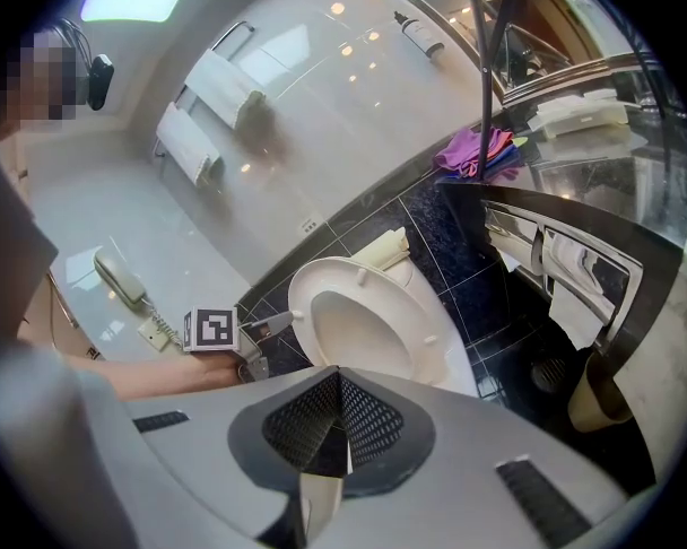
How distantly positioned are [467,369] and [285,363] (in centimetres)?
66.2

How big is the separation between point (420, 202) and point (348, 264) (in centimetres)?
31.0

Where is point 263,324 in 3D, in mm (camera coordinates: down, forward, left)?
(86, 269, 136)

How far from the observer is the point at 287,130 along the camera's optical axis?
0.41m

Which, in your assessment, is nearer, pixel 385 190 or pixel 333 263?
pixel 333 263

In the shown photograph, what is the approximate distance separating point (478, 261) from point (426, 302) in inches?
12.24

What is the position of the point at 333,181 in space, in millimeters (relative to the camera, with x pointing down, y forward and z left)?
(-279, 476, 28)

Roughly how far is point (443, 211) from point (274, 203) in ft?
1.79

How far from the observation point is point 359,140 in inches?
16.23

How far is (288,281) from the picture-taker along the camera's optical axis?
67.1 centimetres

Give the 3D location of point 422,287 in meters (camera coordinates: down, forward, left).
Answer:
(0.036, 0.456, -0.221)

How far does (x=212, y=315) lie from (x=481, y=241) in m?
0.61

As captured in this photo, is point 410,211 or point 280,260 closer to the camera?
point 410,211

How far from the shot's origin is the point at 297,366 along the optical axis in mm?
692

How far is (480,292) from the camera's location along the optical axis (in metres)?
0.59

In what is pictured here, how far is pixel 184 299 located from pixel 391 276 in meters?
0.67

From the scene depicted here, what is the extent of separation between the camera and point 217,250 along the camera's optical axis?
0.64m

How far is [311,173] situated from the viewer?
47.0 centimetres

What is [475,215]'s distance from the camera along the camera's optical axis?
0.35 m

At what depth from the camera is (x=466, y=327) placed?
678 millimetres

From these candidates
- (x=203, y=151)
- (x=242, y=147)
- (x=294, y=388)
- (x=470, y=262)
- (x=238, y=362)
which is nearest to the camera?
(x=294, y=388)

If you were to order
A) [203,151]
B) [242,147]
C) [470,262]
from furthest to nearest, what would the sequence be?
[470,262], [242,147], [203,151]

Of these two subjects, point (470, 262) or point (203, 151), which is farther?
point (470, 262)
